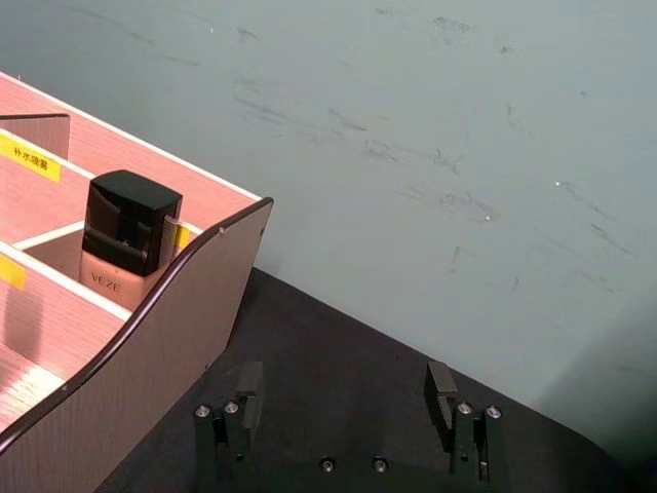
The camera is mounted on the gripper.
**is point [569, 89] more distant from the lens than point [175, 461]**
yep

**How much distance separates the camera from point [357, 60]?**
36.0cm

**Identify the one closer to the camera: point [481, 376] or point [210, 374].**
point [210, 374]

**For point [604, 379] and point [395, 451], whose distance to the camera is larger?**
point [604, 379]

**Compute the norm of the vector from point [569, 89] to point [395, 451].**
31.4cm

